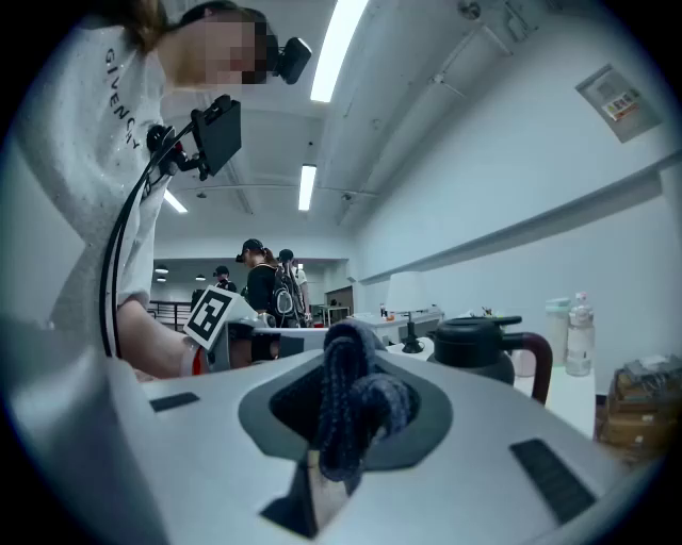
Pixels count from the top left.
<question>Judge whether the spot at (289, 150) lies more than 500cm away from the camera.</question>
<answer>no</answer>
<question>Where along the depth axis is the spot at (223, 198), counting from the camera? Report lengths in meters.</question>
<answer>I'd estimate 3.409m.</answer>
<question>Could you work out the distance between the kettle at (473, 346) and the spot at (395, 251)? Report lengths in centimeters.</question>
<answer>I get 276.8cm.</answer>
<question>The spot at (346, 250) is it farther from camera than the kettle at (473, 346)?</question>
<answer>yes</answer>
